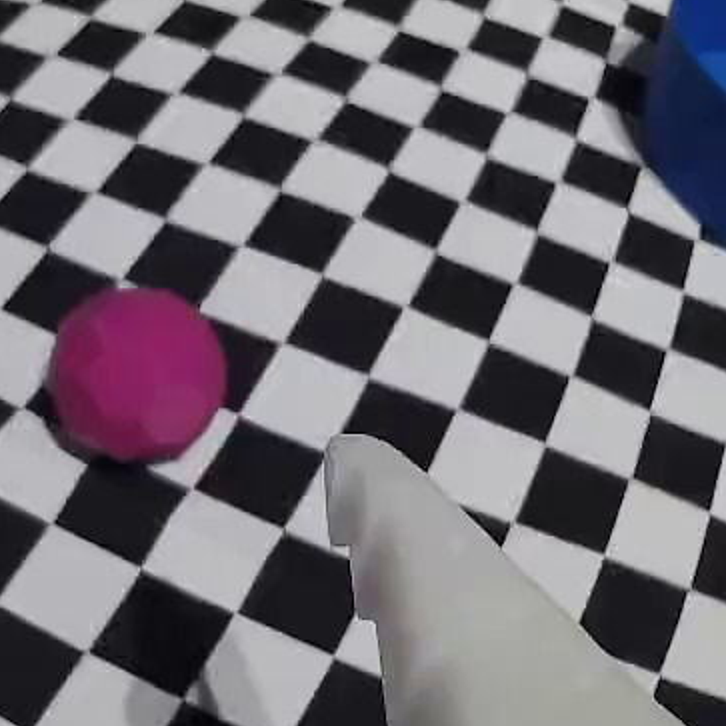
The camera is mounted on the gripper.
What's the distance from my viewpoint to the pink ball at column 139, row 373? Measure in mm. 197
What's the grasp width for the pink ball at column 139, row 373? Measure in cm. 3.4
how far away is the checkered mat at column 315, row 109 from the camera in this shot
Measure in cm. 28.7
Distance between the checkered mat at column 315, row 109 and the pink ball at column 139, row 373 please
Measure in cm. 11.6
